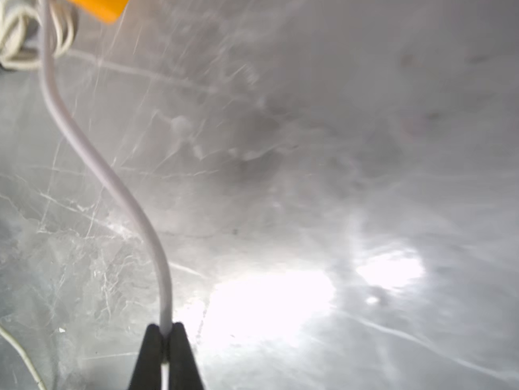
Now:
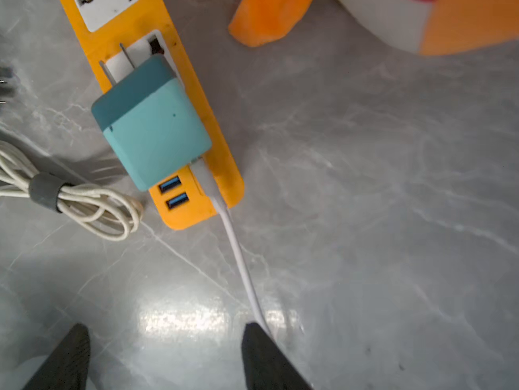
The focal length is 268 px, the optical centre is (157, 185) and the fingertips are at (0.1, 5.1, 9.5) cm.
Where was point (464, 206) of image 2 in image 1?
out of view
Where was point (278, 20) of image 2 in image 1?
out of view
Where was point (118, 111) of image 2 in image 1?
out of view
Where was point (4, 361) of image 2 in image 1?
[19, 273]
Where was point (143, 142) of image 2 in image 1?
out of view
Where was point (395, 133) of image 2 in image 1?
out of view
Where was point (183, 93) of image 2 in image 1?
out of view
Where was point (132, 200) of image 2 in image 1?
[58, 16]
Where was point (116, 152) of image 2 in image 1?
out of view
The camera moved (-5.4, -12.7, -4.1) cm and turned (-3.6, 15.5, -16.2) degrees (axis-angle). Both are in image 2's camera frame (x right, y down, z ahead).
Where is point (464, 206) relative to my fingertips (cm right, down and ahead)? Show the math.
Match in image 1: out of view, so can't triangulate
Estimated depth ≈ 15.1 cm
Right of the camera = (x − centre x) × depth / focal length = (464 − 157) × 15.1 / 268 = 17.3 cm
Down from the camera = (y − centre y) × depth / focal length = (206 − 185) × 15.1 / 268 = 1.2 cm
From the fingertips = (right, down, depth) − fingertips = (17.3, 1.2, 15.1) − (0.1, 5.1, 9.5) = (17.2, -3.9, 5.6) cm
Between the fingers? no
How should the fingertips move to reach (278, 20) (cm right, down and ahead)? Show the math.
Match in image 1: out of view, so can't triangulate
Estimated depth ≈ 14.0 cm
Right of the camera ≈ 6.3 cm
Down from the camera ≈ -8.0 cm
From the fingertips = (right, down, depth) − fingertips = (6.3, -8.0, 14.0) − (0.1, 5.1, 9.5) = (6.2, -13.1, 4.5) cm
Between the fingers? no
